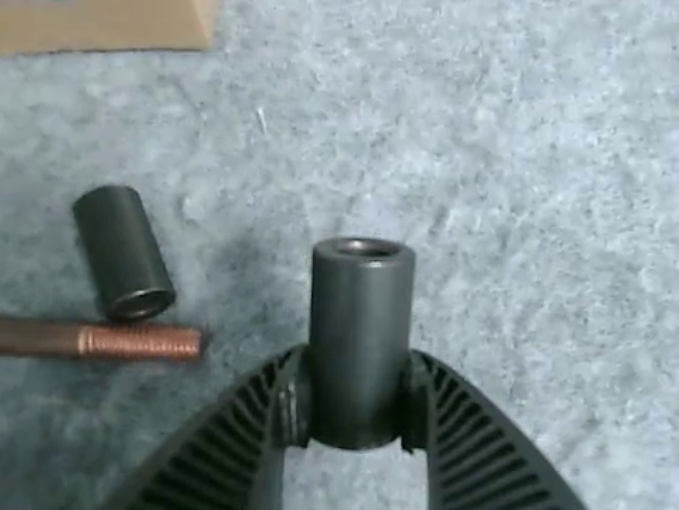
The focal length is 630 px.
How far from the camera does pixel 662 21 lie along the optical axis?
203 millimetres

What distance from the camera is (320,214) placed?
0.607ft

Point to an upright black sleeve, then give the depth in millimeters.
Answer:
(362, 322), 113 millimeters

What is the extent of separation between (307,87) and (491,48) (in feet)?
0.202

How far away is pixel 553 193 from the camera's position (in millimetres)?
182

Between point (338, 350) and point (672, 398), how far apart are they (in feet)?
0.320

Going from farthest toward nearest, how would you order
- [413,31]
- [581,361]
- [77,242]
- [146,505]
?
[413,31] → [77,242] → [581,361] → [146,505]

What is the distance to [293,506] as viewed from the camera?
156mm

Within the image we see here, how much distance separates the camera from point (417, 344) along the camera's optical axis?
168 millimetres

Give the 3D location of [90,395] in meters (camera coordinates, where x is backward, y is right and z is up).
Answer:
(-0.171, -0.064, -0.036)

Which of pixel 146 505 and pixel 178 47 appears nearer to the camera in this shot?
pixel 146 505

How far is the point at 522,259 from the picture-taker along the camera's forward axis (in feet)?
0.575

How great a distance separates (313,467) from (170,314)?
57mm

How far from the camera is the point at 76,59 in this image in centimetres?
21.2

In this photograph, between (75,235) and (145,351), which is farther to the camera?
(75,235)

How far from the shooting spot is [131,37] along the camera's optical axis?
0.656ft

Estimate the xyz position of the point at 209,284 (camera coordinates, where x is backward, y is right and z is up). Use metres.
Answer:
(-0.180, -0.036, -0.008)

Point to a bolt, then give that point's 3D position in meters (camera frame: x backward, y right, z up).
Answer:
(73,337), at (-0.170, -0.068, -0.021)

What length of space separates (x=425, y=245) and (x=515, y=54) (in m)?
0.074
